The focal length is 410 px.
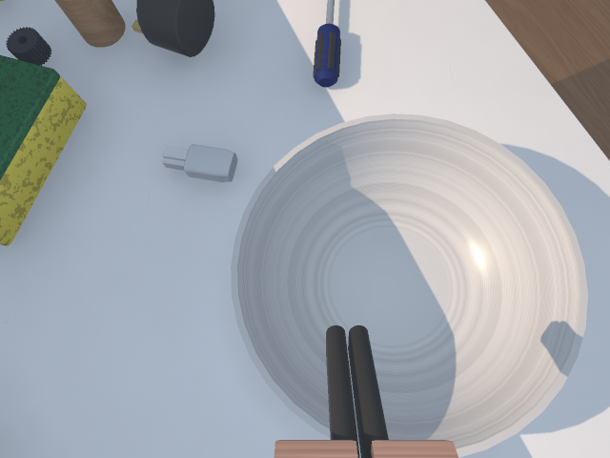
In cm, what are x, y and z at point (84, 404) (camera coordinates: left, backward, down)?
(11.6, -21.8, 9.2)

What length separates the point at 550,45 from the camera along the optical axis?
43.19 inches

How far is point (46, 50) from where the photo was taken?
0.940 feet

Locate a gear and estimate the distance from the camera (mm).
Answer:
(29,46), 276 mm

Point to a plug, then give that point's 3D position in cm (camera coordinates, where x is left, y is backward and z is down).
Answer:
(202, 162), at (6.0, -24.4, -3.9)

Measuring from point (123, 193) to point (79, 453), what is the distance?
14.3 centimetres

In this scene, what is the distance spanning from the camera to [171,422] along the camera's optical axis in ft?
0.700

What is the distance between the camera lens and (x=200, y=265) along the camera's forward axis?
23.8 centimetres

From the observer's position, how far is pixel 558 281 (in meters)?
0.186

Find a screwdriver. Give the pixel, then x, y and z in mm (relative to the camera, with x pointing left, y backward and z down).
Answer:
(327, 51), at (-14, -260, -111)

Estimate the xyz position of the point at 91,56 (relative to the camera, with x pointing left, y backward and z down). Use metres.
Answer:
(0.149, -0.288, -0.120)

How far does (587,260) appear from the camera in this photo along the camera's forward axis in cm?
22.7

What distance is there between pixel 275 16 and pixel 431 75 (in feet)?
0.379

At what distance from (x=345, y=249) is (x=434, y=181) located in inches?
2.38

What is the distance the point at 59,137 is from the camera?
10.20 inches

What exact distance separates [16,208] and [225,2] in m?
0.195

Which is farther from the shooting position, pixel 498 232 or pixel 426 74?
pixel 426 74

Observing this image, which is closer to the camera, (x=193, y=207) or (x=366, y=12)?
(x=193, y=207)

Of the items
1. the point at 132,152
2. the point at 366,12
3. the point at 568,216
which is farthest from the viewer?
the point at 366,12

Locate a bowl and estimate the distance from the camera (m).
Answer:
(413, 274), 0.226 m

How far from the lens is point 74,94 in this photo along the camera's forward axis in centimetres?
26.1
